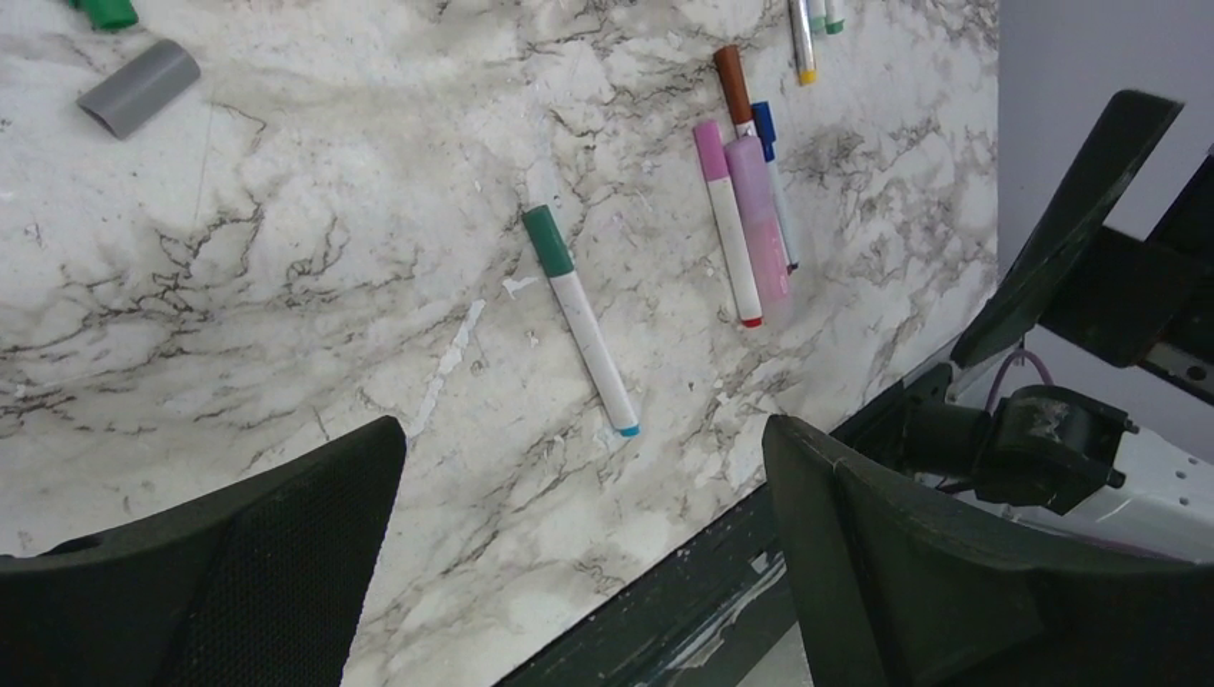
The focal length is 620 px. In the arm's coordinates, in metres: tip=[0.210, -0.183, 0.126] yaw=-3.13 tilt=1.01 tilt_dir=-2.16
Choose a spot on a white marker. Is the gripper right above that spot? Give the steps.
White marker: pixel (537, 218)
Where the gripper would land: (384, 376)
Offset right in the image ≈ 0.067 m
Offset up in the image ≈ 0.062 m
Image right, in the arm's axes = (cos(yaw), sin(yaw)) = (cos(-3.13), sin(-3.13)) = (-1.000, -0.012)
Image up, in the arm's axes = (-sin(yaw), cos(yaw)) = (0.012, -1.000)
Move = offset right × image right + offset up × image up = 0.067 × (-1.000, -0.012) + 0.062 × (0.012, -1.000) = (-0.066, -0.063) m
Target = tip + move = (0.210, -0.183) + (-0.066, -0.063) = (0.144, -0.246) m
Length of the move = √((-0.066)² + (-0.063)²) = 0.091 m
Lined up (within 0.02 m)? 0.091 ≥ 0.02, so no
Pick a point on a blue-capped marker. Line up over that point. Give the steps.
Blue-capped marker: pixel (760, 108)
Where the gripper would land: (384, 376)
Offset right in the image ≈ 0.217 m
Offset up in the image ≈ 0.134 m
Image right, in the arm's axes = (cos(yaw), sin(yaw)) = (cos(-3.13), sin(-3.13)) = (-1.000, -0.012)
Image up, in the arm's axes = (-sin(yaw), cos(yaw)) = (0.012, -1.000)
Move = offset right × image right + offset up × image up = 0.217 × (-1.000, -0.012) + 0.134 × (0.012, -1.000) = (-0.215, -0.137) m
Target = tip + move = (0.210, -0.183) + (-0.215, -0.137) = (-0.005, -0.320) m
Length of the move = √((-0.215)² + (-0.137)²) = 0.255 m
Lined up before moving (within 0.02 m)? 0.255 ≥ 0.02, so no
